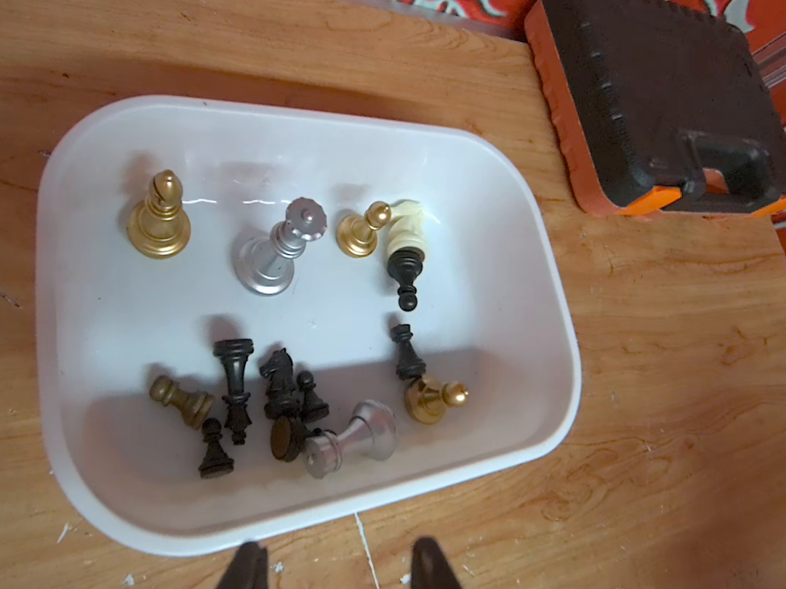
Quick one: is the shallow white plastic tub under 9 centimeters wide? (yes/no)

No.

The shallow white plastic tub — depth? Reply in plain English.

23.1 centimeters or so.

